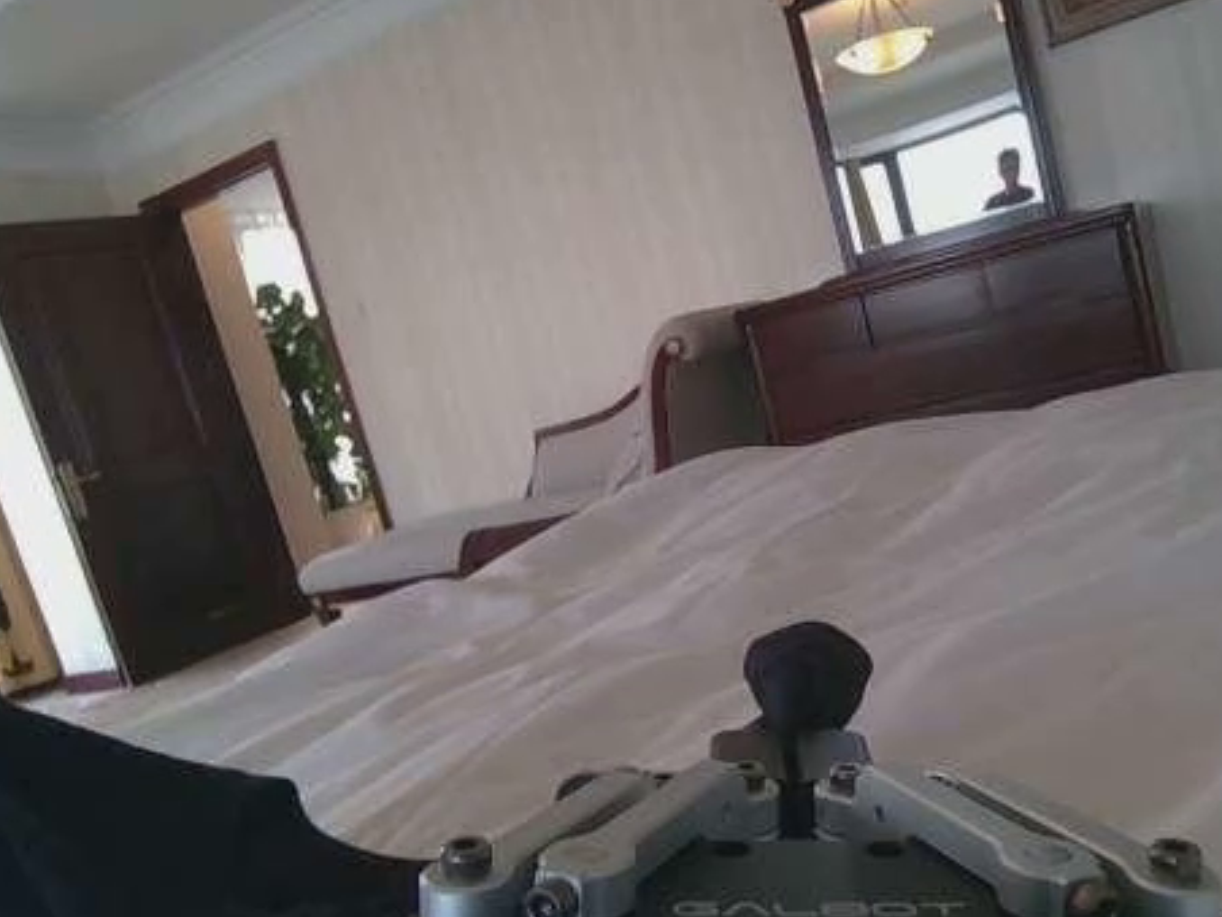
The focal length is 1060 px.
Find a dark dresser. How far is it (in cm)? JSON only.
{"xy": [1034, 315], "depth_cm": 280.2}
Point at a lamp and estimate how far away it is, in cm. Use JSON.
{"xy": [885, 50], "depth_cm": 321.5}
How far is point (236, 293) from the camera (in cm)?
497.2
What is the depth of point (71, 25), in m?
3.685
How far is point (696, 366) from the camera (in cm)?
312.7
